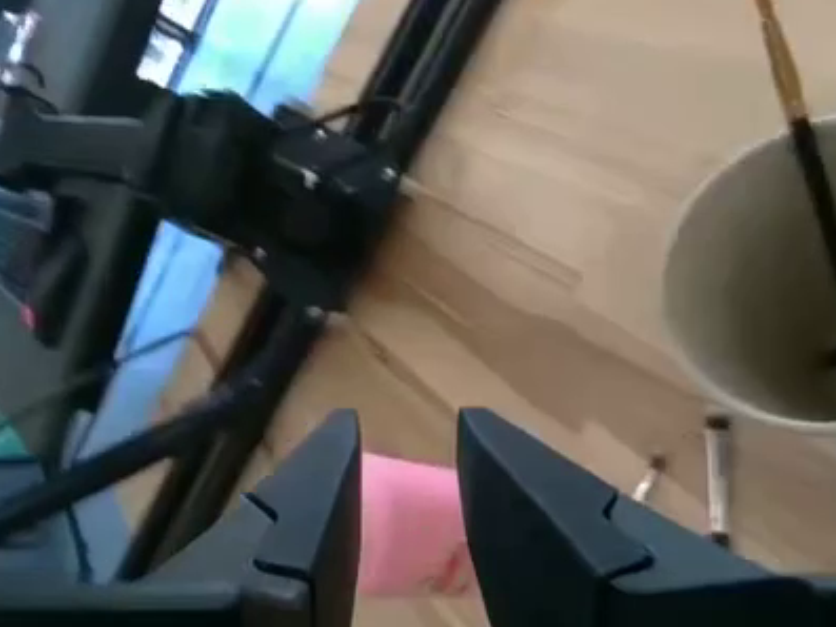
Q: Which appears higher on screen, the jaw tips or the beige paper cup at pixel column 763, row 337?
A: The beige paper cup at pixel column 763, row 337
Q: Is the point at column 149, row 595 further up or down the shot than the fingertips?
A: Down
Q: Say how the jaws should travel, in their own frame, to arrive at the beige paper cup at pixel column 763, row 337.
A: 11.5 centimeters to the right; 2.4 centimeters down; 9.7 centimeters forward
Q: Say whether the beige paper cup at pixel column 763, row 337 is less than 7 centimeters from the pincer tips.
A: No
